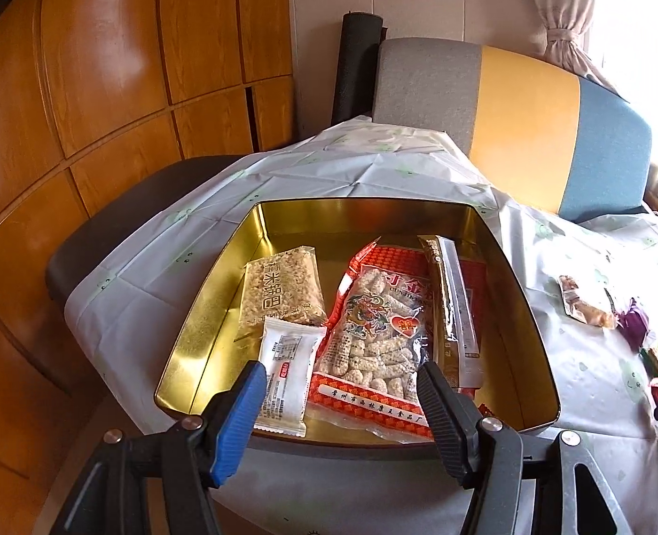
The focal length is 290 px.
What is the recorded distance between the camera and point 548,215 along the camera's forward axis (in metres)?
0.409

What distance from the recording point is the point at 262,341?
0.778 feet

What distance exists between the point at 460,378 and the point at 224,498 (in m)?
0.203

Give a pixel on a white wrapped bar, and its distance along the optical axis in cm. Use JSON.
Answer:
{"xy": [289, 374], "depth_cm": 19.1}

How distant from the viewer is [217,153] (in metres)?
0.978

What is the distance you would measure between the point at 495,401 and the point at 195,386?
0.813 ft

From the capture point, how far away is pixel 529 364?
0.568 feet

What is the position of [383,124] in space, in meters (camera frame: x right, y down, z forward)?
(0.174, -0.476, 0.867)

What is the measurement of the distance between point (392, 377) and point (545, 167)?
98.2 centimetres

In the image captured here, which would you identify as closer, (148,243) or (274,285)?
(274,285)

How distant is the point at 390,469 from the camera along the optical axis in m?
0.160

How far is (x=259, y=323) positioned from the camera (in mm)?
234

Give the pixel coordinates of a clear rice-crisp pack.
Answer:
(282,292)

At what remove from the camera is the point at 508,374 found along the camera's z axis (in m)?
0.198

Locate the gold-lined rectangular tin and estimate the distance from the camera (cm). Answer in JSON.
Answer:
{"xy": [521, 290], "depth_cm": 20.5}

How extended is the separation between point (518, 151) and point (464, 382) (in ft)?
3.060

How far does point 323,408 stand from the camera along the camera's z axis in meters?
0.190

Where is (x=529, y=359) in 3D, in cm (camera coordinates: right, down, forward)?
(15.4, 6.8, 17.5)

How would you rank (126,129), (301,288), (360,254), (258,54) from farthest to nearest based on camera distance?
(258,54) → (126,129) → (360,254) → (301,288)

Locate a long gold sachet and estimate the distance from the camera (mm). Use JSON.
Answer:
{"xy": [456, 308], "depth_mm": 234}

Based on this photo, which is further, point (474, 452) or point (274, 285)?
point (274, 285)
